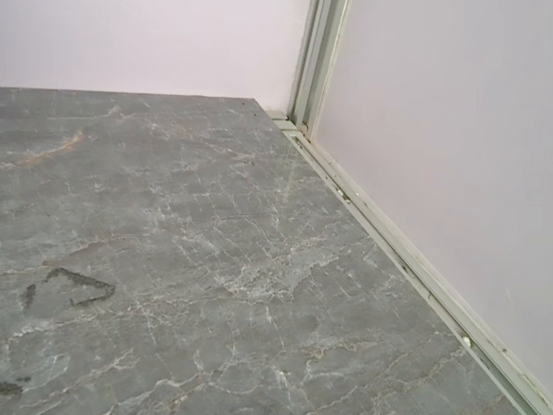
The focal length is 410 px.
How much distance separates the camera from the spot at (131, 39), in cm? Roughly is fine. 46cm
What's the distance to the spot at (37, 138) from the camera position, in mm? 362mm
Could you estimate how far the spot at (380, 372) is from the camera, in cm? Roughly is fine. 24cm
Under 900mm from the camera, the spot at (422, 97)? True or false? True
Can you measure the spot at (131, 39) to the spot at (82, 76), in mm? 67mm
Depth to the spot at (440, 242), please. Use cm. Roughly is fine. 40cm
